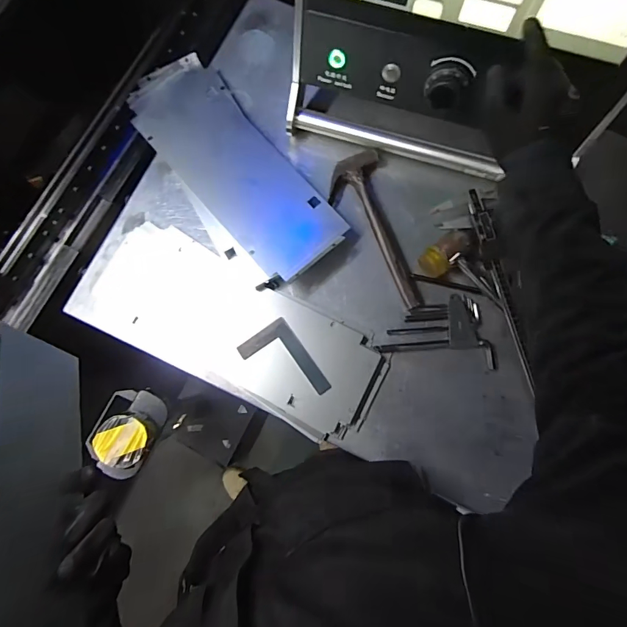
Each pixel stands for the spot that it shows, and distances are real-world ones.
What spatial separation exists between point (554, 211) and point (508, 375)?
0.29 meters

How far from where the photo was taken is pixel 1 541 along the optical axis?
50.0 cm

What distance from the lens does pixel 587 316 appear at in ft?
1.27

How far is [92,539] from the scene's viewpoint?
0.38 meters

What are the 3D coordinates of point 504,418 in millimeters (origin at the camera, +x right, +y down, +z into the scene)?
(275, 152, 591)

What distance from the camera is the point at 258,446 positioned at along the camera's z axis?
1.52 m

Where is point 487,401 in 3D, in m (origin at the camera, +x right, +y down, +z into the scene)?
(0.254, 0.128, 0.601)

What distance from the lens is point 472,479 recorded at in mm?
572

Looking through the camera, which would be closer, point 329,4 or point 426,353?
point 329,4

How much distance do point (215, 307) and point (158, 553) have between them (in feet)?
3.29

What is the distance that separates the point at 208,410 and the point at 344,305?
99.2 centimetres

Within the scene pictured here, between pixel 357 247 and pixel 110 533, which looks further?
pixel 357 247

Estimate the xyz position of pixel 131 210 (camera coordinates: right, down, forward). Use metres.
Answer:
(-0.295, -0.168, 0.665)

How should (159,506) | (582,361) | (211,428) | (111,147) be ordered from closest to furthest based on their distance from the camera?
(582,361), (111,147), (159,506), (211,428)

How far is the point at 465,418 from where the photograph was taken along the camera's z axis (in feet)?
1.95

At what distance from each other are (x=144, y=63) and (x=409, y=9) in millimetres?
484

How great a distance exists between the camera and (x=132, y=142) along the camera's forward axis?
70.4cm

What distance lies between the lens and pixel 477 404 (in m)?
0.60

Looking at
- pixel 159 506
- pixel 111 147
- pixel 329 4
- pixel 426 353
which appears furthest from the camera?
pixel 159 506

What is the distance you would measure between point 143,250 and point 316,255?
0.910 ft

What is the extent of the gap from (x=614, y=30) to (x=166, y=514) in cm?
148.7

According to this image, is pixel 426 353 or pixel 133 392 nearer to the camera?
pixel 426 353

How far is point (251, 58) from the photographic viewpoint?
72.1cm
